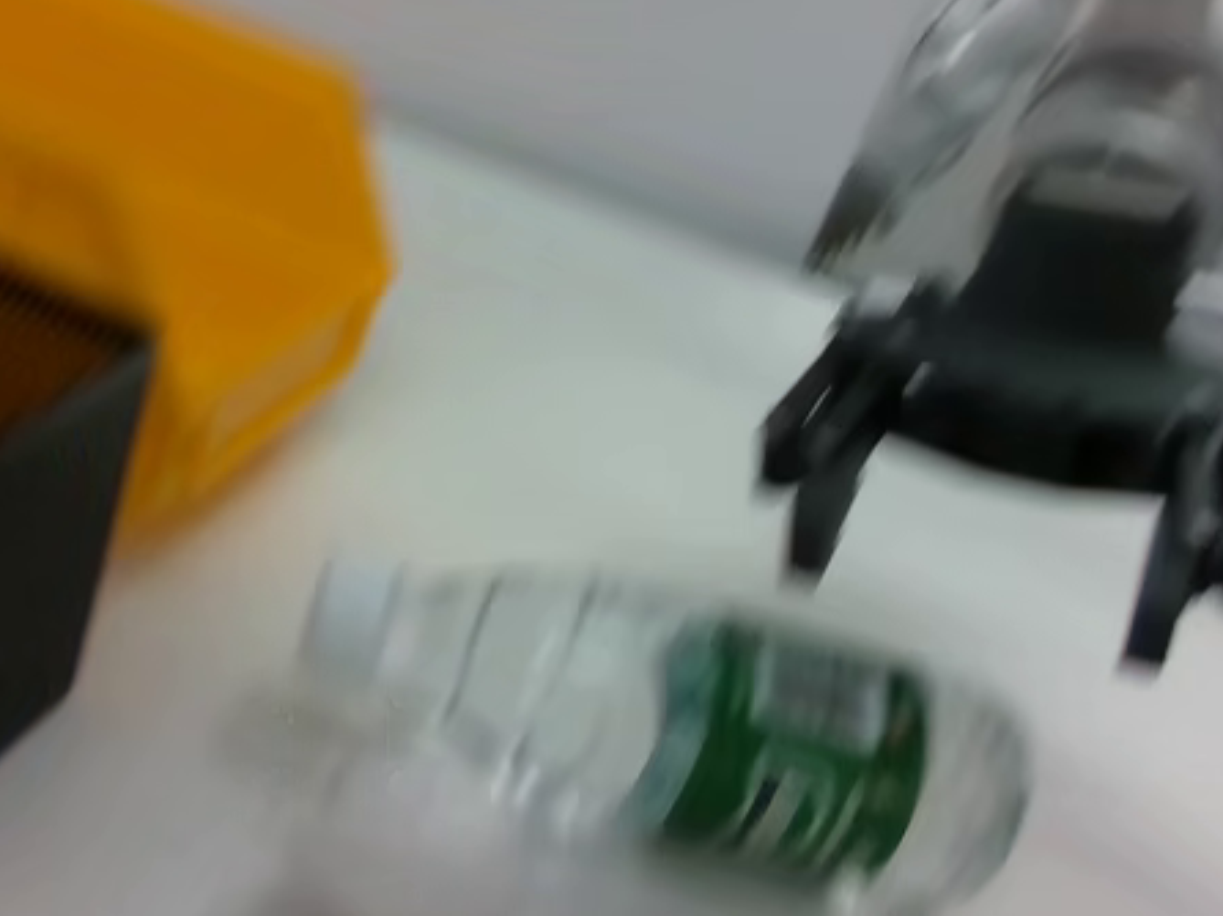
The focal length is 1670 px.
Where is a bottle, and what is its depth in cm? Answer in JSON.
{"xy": [612, 708], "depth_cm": 40.0}
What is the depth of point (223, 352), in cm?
55.9
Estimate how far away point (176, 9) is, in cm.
53.3
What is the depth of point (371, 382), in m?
0.61
